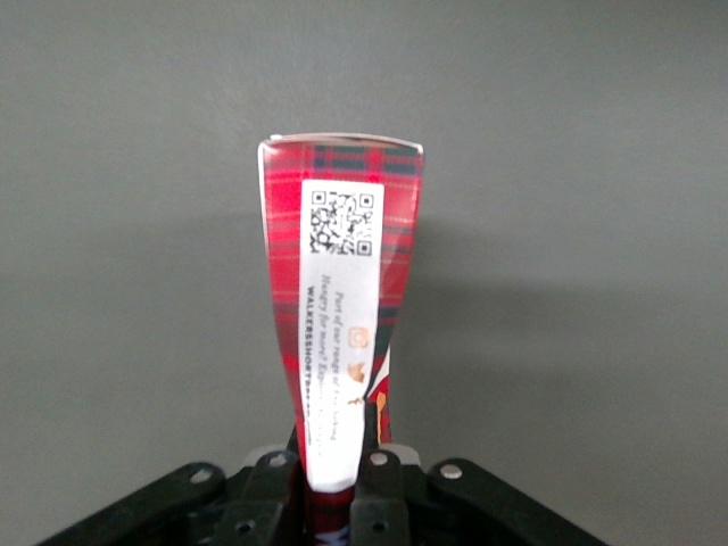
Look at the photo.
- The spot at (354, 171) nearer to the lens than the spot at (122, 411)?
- yes
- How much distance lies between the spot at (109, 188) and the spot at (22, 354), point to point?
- about 0.137 m
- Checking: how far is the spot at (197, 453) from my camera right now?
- about 0.324 m
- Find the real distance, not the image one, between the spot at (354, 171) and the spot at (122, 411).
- about 0.303 m
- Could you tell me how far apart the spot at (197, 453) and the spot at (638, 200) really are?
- about 0.357 m
